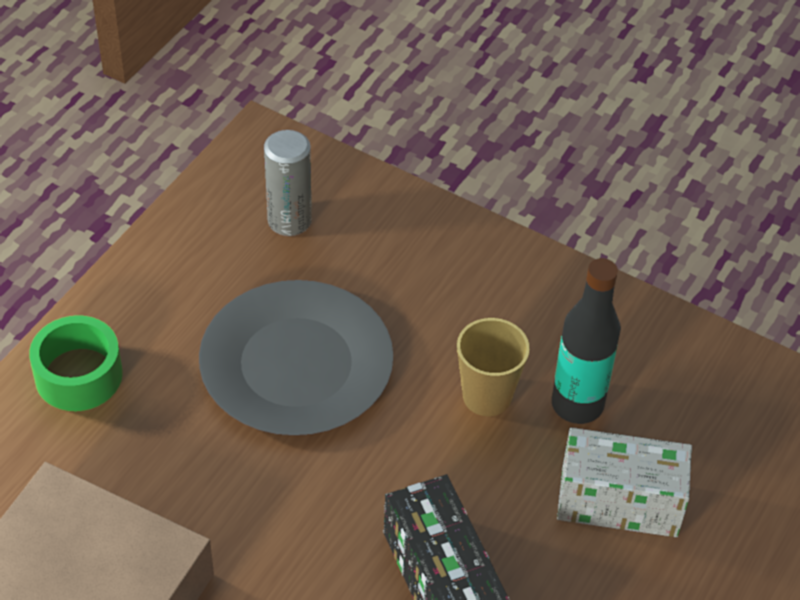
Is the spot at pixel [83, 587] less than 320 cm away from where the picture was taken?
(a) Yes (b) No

(a)

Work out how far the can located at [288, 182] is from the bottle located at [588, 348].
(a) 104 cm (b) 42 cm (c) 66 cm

(b)

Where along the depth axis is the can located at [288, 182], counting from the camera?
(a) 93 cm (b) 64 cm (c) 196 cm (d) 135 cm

(c)

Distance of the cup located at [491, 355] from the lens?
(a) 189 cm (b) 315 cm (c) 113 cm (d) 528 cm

(a)

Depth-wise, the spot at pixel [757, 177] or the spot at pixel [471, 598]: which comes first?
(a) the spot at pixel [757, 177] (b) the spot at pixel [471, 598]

(b)

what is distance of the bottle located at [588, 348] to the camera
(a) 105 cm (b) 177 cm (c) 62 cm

(b)

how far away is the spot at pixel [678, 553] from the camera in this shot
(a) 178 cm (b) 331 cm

(a)

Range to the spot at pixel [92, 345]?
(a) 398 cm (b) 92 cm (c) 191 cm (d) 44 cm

(c)

